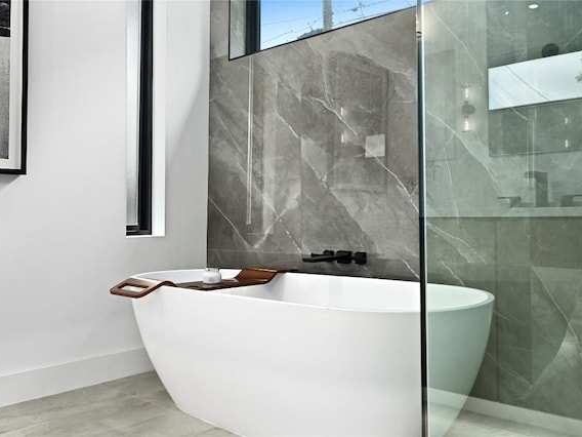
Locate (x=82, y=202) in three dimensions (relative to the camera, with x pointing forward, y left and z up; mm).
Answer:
(2955, 1109, 84)

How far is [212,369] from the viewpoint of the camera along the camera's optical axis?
2.20 metres

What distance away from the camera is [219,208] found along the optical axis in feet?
11.8

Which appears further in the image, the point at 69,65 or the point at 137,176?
the point at 137,176

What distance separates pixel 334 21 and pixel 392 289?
5.12 ft

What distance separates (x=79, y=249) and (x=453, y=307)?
2.19 metres

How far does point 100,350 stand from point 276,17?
2216 millimetres

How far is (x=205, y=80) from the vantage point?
144 inches

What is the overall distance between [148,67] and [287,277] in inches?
63.1

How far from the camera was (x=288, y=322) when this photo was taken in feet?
6.34

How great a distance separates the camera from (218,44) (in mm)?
3658

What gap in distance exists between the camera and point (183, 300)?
2.27 metres

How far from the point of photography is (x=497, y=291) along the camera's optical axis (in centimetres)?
130

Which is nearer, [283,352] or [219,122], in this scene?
[283,352]

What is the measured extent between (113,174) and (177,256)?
0.67 meters

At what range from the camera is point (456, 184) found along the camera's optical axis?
1.34 metres

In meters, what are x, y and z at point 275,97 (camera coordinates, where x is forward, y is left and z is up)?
(3.30, 0.09, 0.71)

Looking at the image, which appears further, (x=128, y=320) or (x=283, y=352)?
(x=128, y=320)

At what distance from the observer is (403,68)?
272cm

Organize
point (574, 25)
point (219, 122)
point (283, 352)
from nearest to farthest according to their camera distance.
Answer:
point (574, 25)
point (283, 352)
point (219, 122)

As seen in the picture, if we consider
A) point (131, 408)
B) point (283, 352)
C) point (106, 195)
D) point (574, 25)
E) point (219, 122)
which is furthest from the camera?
point (219, 122)

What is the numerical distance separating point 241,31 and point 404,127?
1465mm

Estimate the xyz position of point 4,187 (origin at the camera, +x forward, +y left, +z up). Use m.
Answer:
(2.66, 1.37, 0.15)
